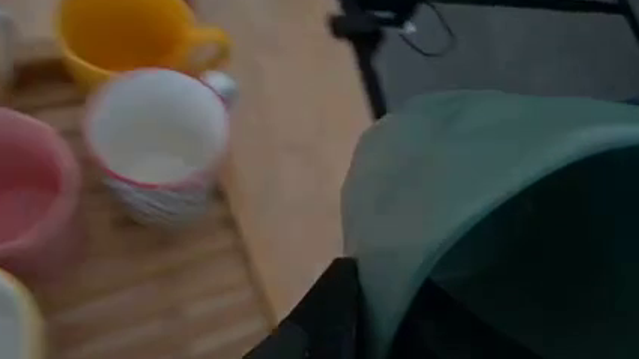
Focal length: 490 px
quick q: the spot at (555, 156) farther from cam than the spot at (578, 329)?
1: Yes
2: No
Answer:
2: No
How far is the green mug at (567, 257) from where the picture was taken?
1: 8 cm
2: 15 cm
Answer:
2: 15 cm
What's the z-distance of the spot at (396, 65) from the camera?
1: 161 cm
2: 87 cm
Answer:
1: 161 cm
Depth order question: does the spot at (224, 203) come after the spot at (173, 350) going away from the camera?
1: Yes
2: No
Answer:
1: Yes
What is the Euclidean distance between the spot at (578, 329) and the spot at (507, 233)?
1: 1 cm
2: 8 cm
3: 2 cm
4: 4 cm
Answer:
4: 4 cm
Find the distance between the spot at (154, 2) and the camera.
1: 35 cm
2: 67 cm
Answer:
1: 35 cm
